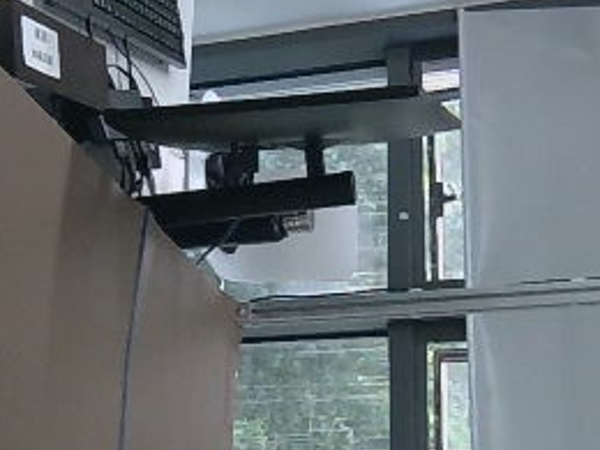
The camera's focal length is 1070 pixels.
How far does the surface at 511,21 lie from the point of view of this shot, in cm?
Estimated at 310.8 centimeters.

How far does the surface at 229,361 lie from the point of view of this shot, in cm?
Estimated at 153.6 centimeters.

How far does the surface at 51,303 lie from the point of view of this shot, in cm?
Estimated at 99.8 centimeters.

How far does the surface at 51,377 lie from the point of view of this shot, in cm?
Estimated at 98.6 centimeters.

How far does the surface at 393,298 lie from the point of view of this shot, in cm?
Estimated at 151.8 centimeters.

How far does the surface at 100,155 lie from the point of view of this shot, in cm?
Estimated at 125.6 centimeters.

